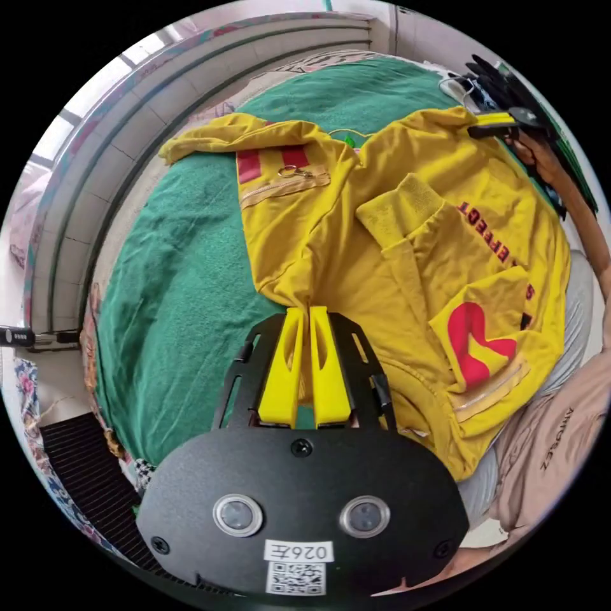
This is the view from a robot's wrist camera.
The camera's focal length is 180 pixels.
The spot at pixel (x=182, y=366) appears at a camera distance of 0.266 m.
In this image, the depth of the spot at pixel (x=182, y=204) is roughly 0.262 m.
The spot at pixel (x=250, y=298) has a depth from the camera of 0.245 m.
The spot at pixel (x=235, y=175) is at a depth of 0.257 m.
The spot at pixel (x=188, y=212) has a depth from the camera of 0.263 m.
Straight-line distance, the spot at pixel (x=182, y=204) to the spot at pixel (x=235, y=175): 0.120 m.
